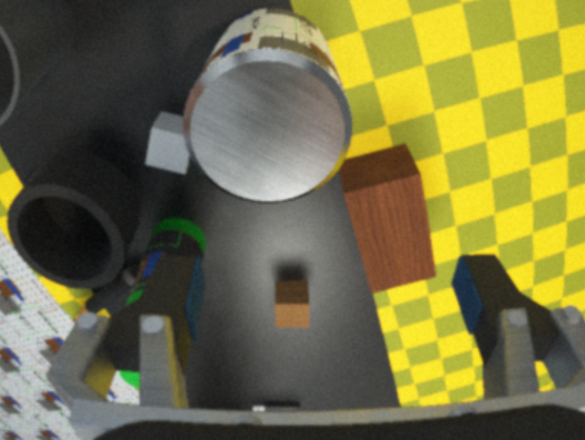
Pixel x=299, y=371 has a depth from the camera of 46.7 cm.
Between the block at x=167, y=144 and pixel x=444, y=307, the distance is 28.9 cm.
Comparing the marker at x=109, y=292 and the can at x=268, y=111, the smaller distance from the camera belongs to the can.
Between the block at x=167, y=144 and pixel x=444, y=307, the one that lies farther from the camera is pixel x=444, y=307.
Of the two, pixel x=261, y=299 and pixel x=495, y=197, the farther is pixel x=261, y=299.
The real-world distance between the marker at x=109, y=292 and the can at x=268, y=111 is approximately 26.3 cm.
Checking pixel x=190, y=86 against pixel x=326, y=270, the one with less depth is pixel x=190, y=86.
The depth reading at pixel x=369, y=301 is 40.8 cm.
